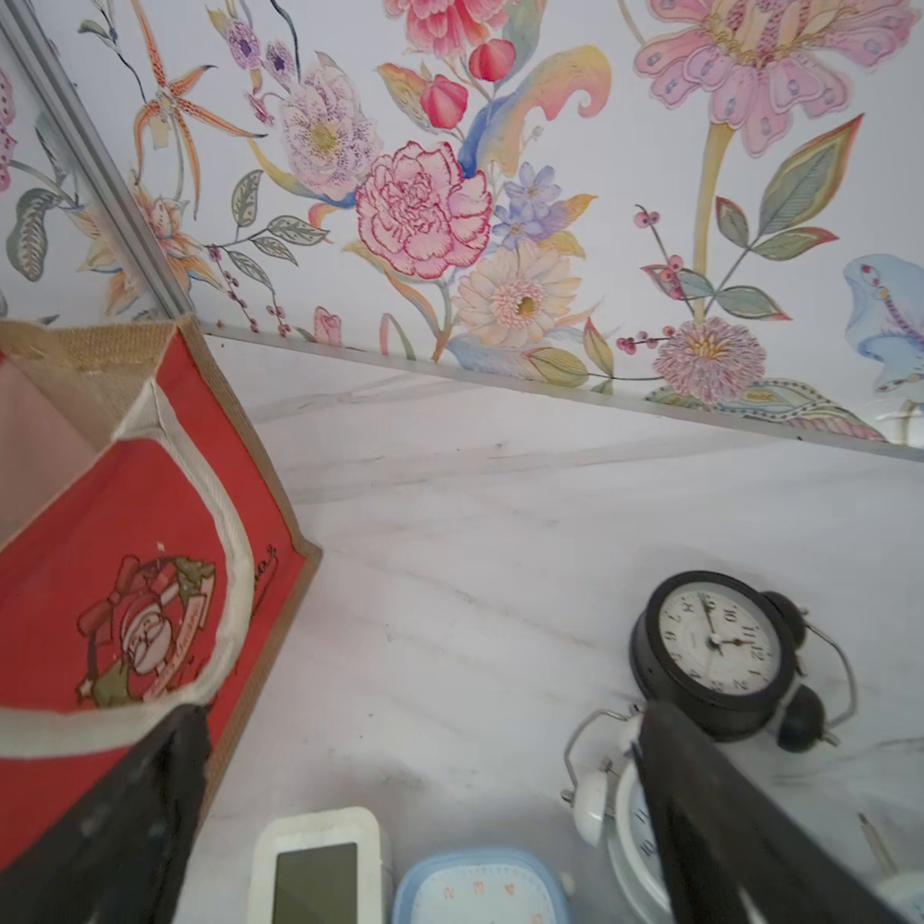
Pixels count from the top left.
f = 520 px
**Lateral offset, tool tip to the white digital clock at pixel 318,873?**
Left 5.5 cm.

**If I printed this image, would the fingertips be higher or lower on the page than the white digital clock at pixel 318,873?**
Higher.

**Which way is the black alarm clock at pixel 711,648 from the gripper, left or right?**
Right.

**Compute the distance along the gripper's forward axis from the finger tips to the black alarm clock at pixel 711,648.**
16.6 cm.

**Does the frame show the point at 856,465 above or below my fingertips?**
Above.

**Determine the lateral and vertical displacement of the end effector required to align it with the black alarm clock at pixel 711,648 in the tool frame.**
Right 17.4 cm, then down 15.5 cm.

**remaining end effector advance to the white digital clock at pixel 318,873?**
8.6 cm.

